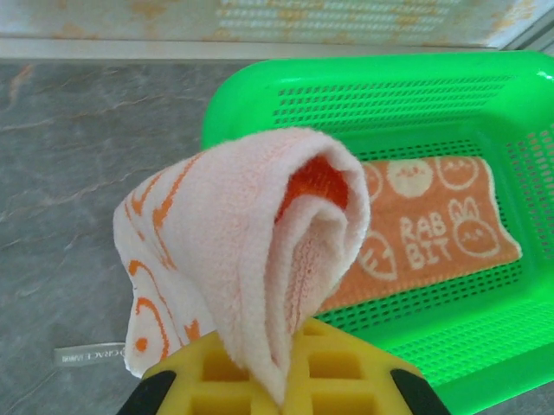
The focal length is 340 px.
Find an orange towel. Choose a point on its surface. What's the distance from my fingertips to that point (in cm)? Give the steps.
Where the fingertips would meet: at (281, 331), depth ≈ 9.3 cm
Orange towel: at (435, 231), depth ≈ 33.4 cm
Forward = object depth − fingertip depth = 33.4 − 9.3 = 24.1 cm
Right of the fingertips ≈ 15.3 cm
Down from the fingertips ≈ -0.9 cm
Distance = √(forward² + right² + down²) = √(24.1² + 15.3² + (-0.9)²) = 28.6 cm
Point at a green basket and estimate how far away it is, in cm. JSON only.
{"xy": [476, 330], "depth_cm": 30.0}
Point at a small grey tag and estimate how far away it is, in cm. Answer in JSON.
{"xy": [87, 354], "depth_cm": 25.8}
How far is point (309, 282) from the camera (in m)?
0.078
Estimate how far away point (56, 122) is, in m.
0.293
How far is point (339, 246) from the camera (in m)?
0.082
